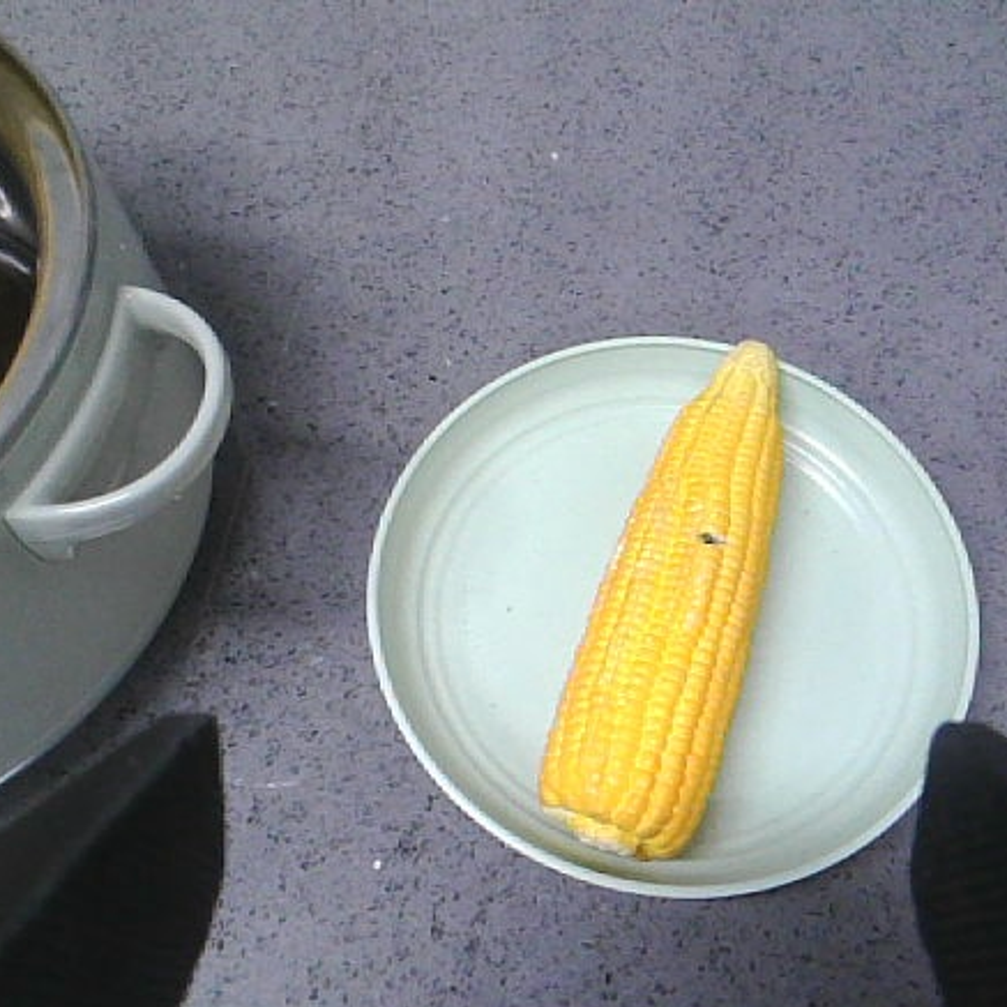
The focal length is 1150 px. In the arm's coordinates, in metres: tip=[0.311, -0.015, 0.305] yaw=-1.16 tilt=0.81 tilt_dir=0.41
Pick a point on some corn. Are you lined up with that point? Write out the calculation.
Corn: pixel (644, 713)
Spot straight below the gripper: (559, 974)
Gap right in the picture ≈ 0.022 m
Gap up in the picture ≈ 0.065 m
Picture right, in the arm's axes = (cos(yaw), sin(yaw)) = (cos(-1.16), sin(-1.16)) = (0.399, -0.917)
Picture up, in the arm's axes = (-sin(yaw), cos(yaw)) = (0.917, 0.399)
Move = gap right × picture right + gap up × picture up = 0.022 × (0.399, -0.917) + 0.065 × (0.917, 0.399) = (0.068, 0.006) m
Target = tip + move = (0.311, -0.015) + (0.068, 0.006) = (0.379, -0.009) m
Distance to move = √(0.068² + 0.006²) = 0.068 m
Lined up (within 0.02 m)? 0.068 ≥ 0.02, so no
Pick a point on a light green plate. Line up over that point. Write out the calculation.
Light green plate: pixel (505, 512)
Spot straight below the gripper: (559, 974)
Gap right in the picture ≈ -0.021 m
Gap up in the picture ≈ 0.147 m
Picture right, in the arm's axes = (cos(yaw), sin(yaw)) = (cos(-1.16), sin(-1.16)) = (0.399, -0.917)
Picture up, in the arm's axes = (-sin(yaw), cos(yaw)) = (0.917, 0.399)
Move = gap right × picture right + gap up × picture up = -0.021 × (0.399, -0.917) + 0.147 × (0.917, 0.399) = (0.126, 0.078) m
Target = tip + move = (0.311, -0.015) + (0.126, 0.078) = (0.437, 0.063) m
Distance to move = √(0.126² + 0.078²) = 0.148 m
Lined up before the move (within 0.02 m)? 0.148 ≥ 0.02, so no
